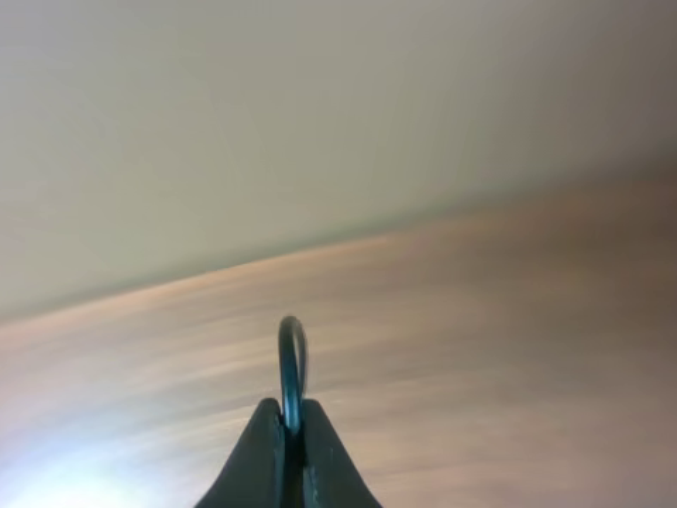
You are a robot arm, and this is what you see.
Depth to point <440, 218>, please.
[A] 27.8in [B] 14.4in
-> A
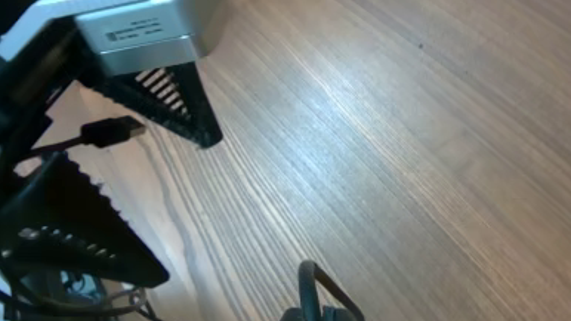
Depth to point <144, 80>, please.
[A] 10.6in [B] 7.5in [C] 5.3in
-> A
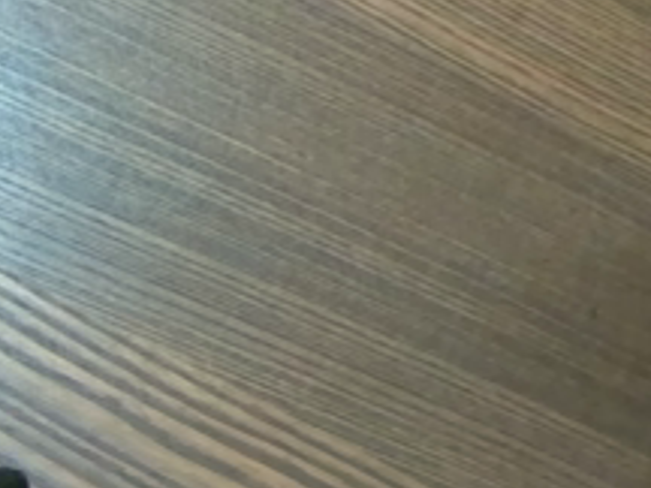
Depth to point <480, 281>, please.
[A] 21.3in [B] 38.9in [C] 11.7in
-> C
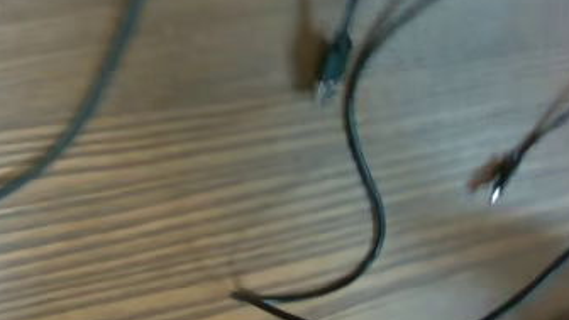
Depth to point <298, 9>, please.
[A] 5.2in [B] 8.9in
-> B
